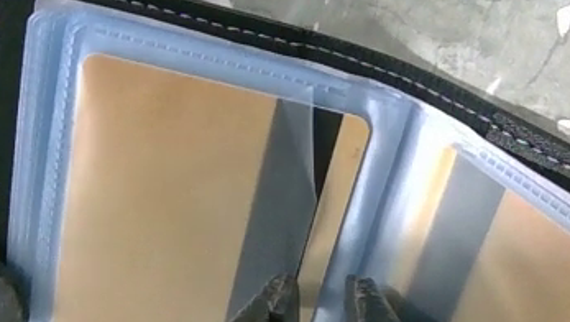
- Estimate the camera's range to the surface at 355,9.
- 0.145 meters
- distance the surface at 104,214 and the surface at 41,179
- 0.014 meters
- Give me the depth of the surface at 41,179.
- 0.146 meters
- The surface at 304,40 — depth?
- 0.138 meters
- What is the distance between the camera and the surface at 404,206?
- 0.137 meters
